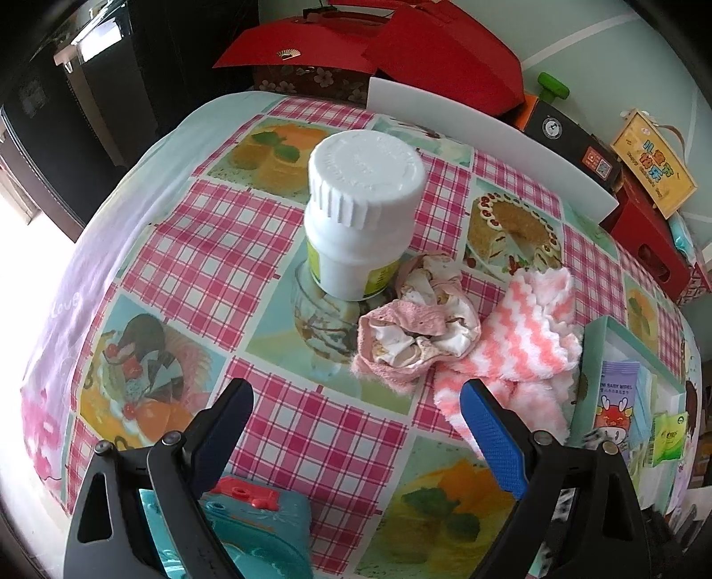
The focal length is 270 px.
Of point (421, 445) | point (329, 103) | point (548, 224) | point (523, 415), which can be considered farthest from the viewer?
point (329, 103)

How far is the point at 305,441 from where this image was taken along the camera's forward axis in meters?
0.150

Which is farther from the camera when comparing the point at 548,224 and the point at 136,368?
the point at 548,224

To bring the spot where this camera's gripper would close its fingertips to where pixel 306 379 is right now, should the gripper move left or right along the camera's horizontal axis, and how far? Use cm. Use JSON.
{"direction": "left", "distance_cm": 3.0}

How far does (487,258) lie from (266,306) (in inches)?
7.01

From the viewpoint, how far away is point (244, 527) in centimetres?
7.3

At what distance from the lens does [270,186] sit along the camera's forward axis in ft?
0.703

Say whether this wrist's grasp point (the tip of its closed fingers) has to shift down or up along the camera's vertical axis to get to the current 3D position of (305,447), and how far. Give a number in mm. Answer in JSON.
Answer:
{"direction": "down", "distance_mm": 51}

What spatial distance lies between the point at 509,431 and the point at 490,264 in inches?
6.56

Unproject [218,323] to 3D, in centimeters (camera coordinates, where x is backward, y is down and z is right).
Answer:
(-17.1, 1.2, -9.4)

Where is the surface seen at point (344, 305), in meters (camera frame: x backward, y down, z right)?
(-0.186, 0.000, -0.007)

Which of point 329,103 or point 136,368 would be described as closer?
point 136,368

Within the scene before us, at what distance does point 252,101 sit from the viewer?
26.8 centimetres

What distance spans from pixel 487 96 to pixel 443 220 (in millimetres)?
209

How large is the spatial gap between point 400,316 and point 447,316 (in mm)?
31

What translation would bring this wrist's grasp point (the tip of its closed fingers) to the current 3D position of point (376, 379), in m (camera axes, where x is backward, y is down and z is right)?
(-0.037, 0.011, 0.014)

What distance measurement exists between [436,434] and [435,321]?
0.073 meters

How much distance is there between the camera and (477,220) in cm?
22.2

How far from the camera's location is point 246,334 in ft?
0.562

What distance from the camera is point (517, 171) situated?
0.256 m

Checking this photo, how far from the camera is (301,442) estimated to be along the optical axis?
0.491ft

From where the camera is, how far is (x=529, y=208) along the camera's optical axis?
0.769 ft

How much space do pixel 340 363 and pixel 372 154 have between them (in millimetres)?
122

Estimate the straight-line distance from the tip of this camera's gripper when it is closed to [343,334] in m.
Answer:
0.051

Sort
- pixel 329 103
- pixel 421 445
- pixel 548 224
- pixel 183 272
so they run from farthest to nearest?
pixel 329 103, pixel 548 224, pixel 183 272, pixel 421 445

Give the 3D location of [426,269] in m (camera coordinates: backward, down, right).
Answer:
(-0.176, -0.024, 0.047)

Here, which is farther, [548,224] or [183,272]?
[548,224]
